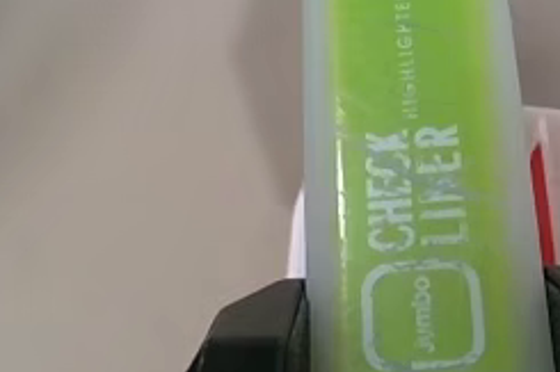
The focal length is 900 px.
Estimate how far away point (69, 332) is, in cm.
14.5
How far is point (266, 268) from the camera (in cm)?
15.5
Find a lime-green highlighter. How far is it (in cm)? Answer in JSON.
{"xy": [412, 220], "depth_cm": 9.5}
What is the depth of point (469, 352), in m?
0.09
